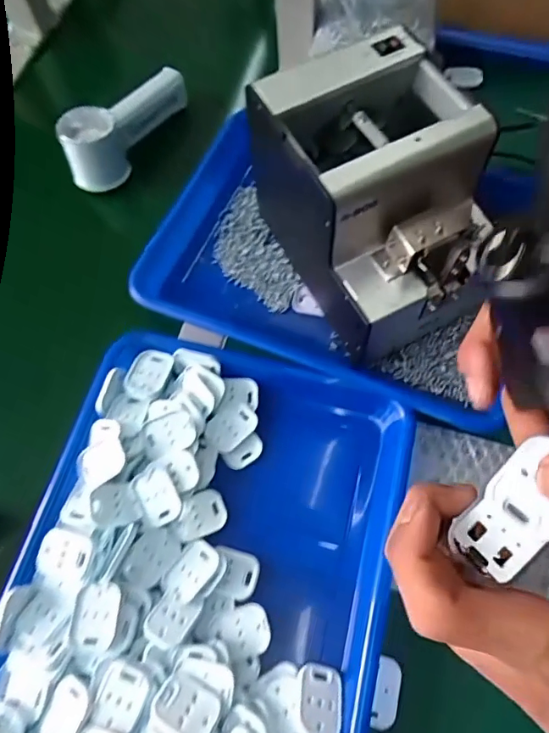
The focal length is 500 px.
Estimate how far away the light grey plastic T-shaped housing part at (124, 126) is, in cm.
50.0
